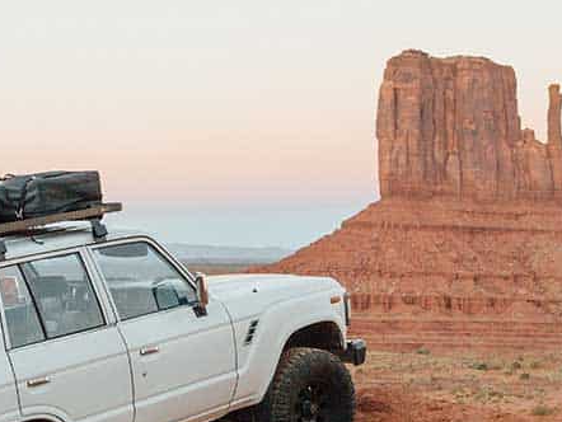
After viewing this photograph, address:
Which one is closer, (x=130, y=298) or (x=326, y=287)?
(x=130, y=298)

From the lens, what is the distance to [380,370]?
20.6 m

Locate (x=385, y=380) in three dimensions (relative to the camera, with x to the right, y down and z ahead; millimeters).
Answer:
(1525, 2485, 17393)

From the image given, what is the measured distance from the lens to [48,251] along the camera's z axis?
7660mm

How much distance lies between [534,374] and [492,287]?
4932 cm

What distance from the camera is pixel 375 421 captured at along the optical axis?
400 inches

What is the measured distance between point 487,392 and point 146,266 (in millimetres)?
6337

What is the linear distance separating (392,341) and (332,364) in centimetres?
4886

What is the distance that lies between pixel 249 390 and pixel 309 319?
2.75ft

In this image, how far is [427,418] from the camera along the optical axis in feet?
33.5

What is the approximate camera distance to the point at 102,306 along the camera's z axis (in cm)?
787

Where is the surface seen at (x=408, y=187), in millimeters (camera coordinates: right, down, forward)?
(8510, -1562, 79869)

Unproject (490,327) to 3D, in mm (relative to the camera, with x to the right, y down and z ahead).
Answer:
(11106, 6215, 63864)

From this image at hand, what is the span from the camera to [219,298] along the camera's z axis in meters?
8.78

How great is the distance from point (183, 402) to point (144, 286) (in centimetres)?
85

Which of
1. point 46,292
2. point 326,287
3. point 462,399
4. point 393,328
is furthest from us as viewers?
point 393,328

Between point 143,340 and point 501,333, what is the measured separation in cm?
5620

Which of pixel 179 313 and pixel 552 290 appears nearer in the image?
pixel 179 313

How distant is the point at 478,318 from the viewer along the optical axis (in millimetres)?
65566

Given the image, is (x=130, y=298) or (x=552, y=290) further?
(x=552, y=290)

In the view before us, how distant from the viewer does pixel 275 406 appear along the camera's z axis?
354 inches

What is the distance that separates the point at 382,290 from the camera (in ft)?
227

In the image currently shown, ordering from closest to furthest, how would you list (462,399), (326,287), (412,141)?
(326,287), (462,399), (412,141)
